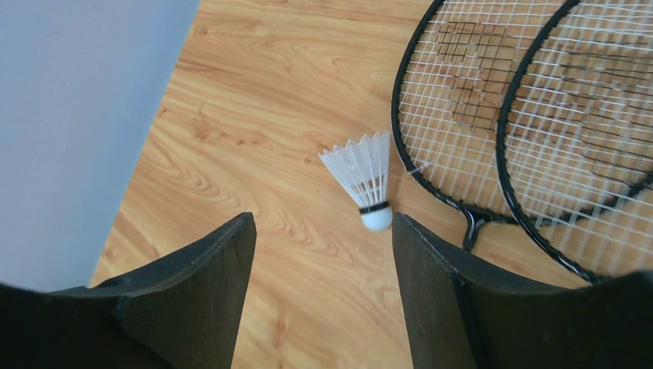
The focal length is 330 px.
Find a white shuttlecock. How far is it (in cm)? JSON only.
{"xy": [356, 161], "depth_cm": 26.5}
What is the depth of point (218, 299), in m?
0.099
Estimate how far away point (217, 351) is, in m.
0.099
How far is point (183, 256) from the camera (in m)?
0.094
